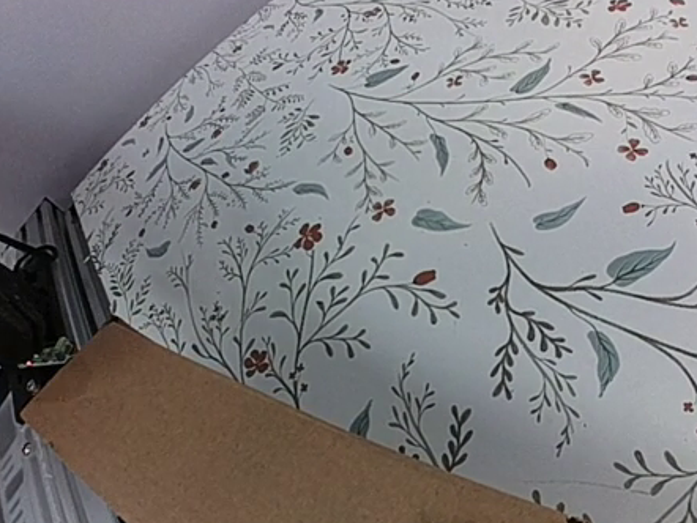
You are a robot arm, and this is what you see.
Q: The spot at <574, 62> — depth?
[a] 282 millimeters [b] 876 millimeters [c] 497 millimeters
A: a
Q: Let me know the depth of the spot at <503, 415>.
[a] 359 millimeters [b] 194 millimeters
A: b
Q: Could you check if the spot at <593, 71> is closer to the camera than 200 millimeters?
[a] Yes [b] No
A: b
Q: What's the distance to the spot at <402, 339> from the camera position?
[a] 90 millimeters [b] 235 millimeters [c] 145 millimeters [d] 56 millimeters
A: b
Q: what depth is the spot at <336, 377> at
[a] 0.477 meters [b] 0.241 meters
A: b
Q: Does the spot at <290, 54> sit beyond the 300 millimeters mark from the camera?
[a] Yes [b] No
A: a
